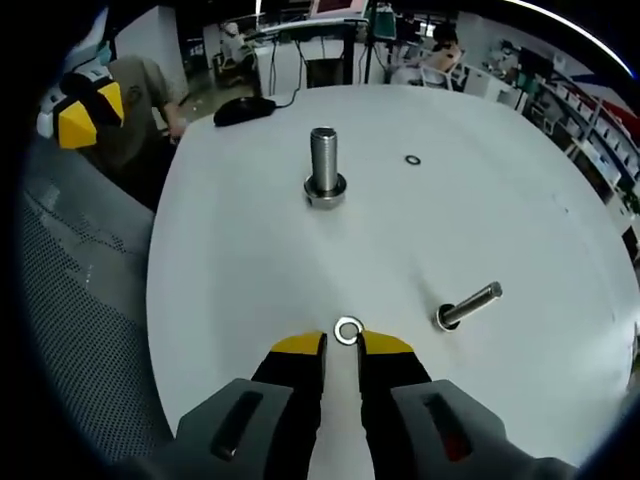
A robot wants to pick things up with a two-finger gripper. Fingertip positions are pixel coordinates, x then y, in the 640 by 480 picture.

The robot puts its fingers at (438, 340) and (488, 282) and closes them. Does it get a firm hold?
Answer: Yes

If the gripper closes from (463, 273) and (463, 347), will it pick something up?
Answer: Yes

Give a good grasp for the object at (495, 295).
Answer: [[454, 286], [474, 332]]

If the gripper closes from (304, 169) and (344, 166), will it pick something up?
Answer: Yes

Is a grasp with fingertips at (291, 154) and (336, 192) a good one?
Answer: Yes

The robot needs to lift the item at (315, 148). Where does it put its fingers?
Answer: [[296, 178], [348, 153]]

